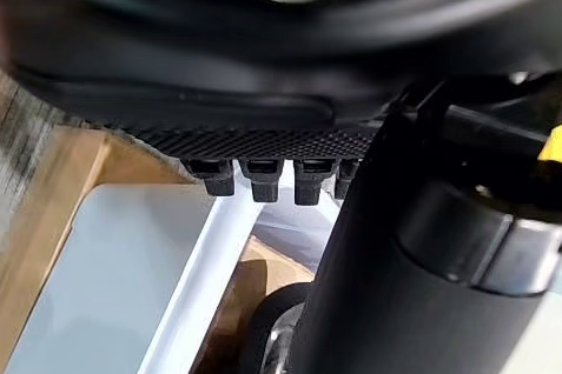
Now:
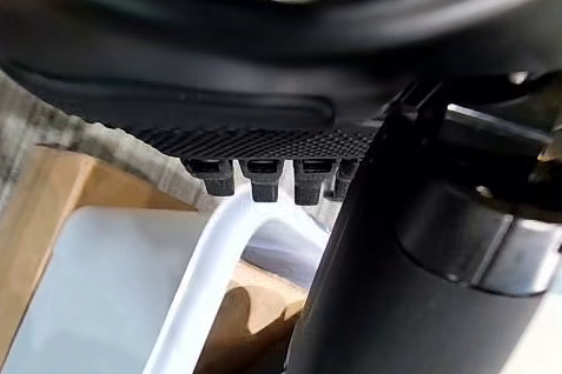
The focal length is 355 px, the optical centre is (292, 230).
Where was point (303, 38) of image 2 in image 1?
on the gripper
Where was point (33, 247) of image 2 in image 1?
[53, 224]
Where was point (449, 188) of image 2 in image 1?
on the gripper
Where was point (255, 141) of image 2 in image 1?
on the gripper
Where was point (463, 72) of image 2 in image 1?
on the gripper
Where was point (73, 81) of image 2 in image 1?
on the gripper
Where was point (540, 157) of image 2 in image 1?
on the gripper
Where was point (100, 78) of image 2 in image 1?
on the gripper
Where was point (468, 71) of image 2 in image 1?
on the gripper
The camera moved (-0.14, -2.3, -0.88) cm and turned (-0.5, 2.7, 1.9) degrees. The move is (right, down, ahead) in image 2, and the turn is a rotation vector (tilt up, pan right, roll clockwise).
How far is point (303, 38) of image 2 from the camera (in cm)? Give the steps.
In image 1: it moves with the camera, so can't triangulate
Depth ≈ 4.5 cm
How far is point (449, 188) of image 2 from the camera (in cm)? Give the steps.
In image 1: it moves with the camera, so can't triangulate
Depth ≈ 5.2 cm
